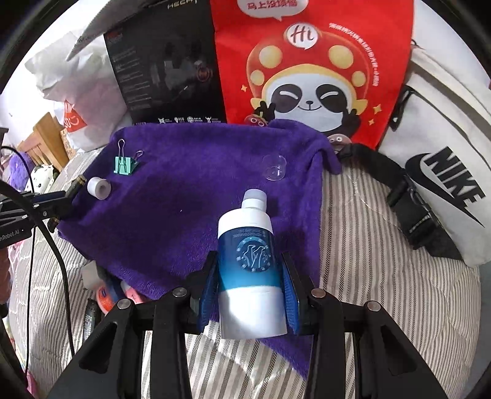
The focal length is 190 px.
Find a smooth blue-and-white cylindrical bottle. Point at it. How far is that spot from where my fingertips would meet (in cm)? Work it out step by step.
Where the fingertips would meet: pixel (251, 260), depth ~ 12.9 cm
Smooth blue-and-white cylindrical bottle: pixel (251, 301), depth ~ 8.5 cm
Ahead = object depth - fingertip depth = 8.5 - 12.9 = -4.4 cm
Right of the fingertips ~ 0.0 cm
Down from the fingertips ~ 0.9 cm
Distance = sqrt(ahead**2 + right**2 + down**2) = sqrt((-4.4)**2 + 0.0**2 + 0.9**2) = 4.5 cm
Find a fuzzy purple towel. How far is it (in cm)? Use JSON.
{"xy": [152, 233], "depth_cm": 18.2}
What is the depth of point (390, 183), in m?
0.197
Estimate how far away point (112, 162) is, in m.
0.247
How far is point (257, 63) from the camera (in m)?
0.173
